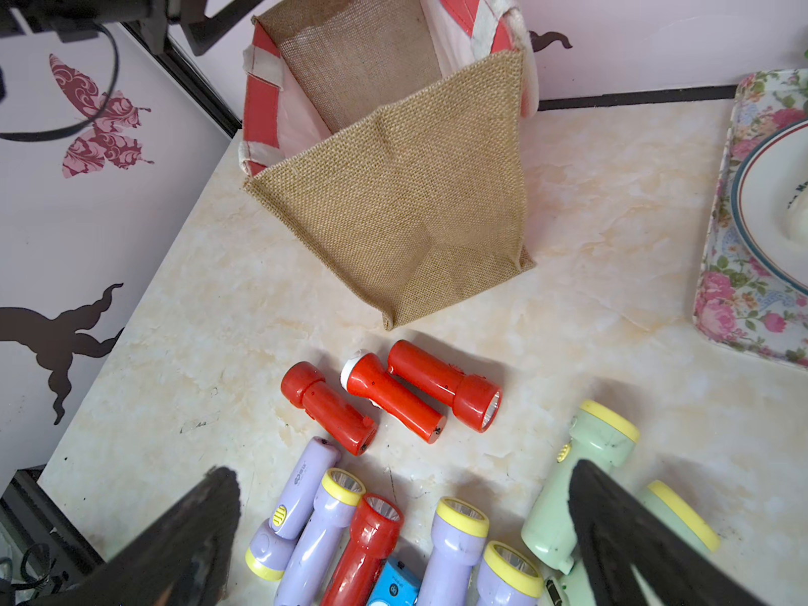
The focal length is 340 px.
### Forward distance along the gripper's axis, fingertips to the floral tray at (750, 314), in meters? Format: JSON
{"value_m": 0.198}

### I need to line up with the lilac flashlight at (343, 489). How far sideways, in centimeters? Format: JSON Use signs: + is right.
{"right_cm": -6.1}

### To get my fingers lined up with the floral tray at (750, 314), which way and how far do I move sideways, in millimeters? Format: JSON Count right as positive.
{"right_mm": 304}

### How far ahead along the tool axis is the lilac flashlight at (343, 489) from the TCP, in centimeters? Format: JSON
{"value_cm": 15.3}

